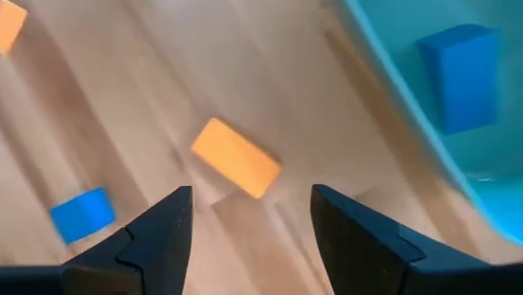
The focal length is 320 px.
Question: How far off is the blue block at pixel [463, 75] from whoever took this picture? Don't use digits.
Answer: Nineteen centimetres.

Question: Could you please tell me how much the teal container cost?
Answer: I'm afraid the photo can't show what the container cost.

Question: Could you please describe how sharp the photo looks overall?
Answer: Somewhat soft and blurry

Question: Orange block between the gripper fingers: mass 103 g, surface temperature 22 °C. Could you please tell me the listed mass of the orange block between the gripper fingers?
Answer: 103 g

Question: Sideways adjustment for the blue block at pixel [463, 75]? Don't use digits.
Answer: Fourteen centimetres right.

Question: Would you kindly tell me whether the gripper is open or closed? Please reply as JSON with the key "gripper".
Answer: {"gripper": "open"}

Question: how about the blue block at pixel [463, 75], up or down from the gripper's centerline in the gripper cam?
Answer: Up.

